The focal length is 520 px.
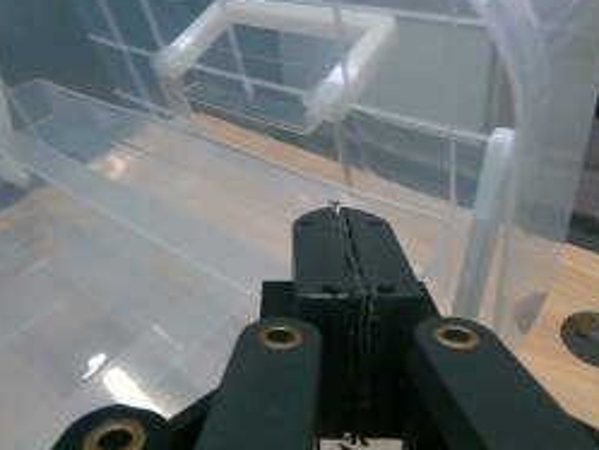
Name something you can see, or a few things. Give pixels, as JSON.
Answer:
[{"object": "clear plastic box", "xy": [147, 229]}]

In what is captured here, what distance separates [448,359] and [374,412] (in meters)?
0.023

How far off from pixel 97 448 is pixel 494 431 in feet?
0.139

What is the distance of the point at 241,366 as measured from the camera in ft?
0.218

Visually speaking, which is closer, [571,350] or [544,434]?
[544,434]

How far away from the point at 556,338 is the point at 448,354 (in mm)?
335

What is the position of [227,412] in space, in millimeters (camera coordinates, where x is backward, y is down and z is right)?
(-58, 21, -8)

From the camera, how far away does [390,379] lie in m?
0.085

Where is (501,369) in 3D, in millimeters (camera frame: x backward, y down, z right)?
(-66, 18, 26)

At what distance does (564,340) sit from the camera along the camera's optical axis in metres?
0.359

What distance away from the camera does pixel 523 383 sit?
0.064 metres

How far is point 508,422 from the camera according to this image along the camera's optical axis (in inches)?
2.24

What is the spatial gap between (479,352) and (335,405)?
27 millimetres

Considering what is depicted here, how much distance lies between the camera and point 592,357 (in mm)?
346

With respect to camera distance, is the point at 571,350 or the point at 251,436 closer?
the point at 251,436

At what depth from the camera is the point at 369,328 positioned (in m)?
0.084

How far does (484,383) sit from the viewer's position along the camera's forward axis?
0.208 ft
